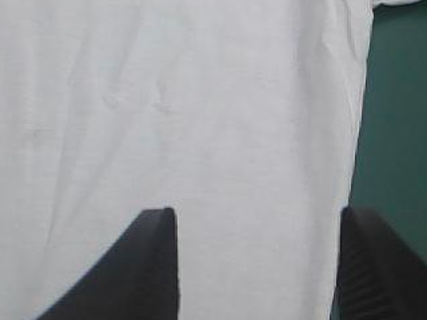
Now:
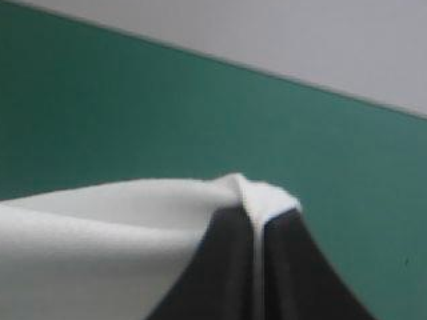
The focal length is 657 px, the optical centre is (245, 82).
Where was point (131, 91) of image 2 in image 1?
out of view
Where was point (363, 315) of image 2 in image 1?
on the gripper
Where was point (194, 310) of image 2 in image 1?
on the gripper
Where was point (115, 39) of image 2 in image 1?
out of view
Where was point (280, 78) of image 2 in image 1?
out of view
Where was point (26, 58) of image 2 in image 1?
out of view
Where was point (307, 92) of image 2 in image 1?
out of view
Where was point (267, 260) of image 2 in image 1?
on the gripper
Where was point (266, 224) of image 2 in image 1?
on the gripper
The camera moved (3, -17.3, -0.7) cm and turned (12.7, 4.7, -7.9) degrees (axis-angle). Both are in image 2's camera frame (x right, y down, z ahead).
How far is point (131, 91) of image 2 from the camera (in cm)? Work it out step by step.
Same point in image 1: out of view, so can't triangulate
Estimated depth ≈ 58.1 cm
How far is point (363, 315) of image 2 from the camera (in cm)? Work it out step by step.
Same point in image 1: it moves with the camera, so can't triangulate
Estimated depth ≈ 8.3 cm
